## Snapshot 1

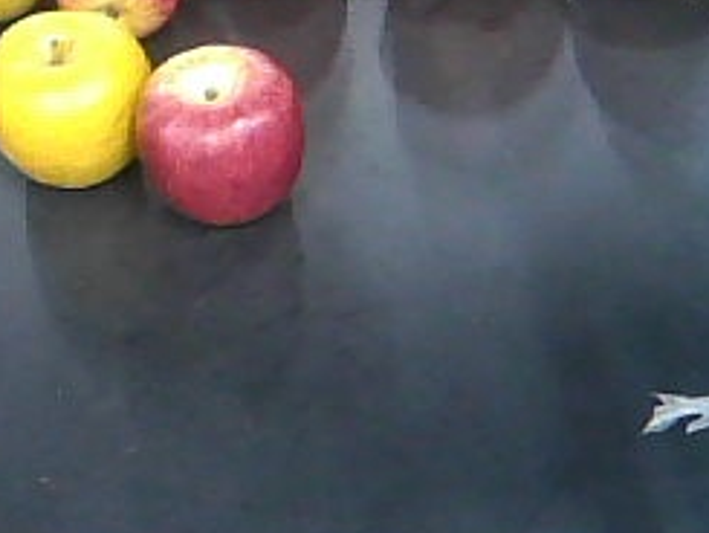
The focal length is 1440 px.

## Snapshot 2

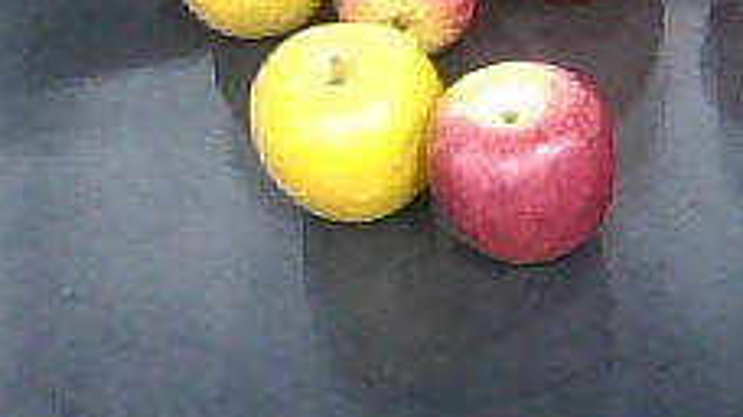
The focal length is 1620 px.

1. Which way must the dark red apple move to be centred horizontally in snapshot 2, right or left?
left
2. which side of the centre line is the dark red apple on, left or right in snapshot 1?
left
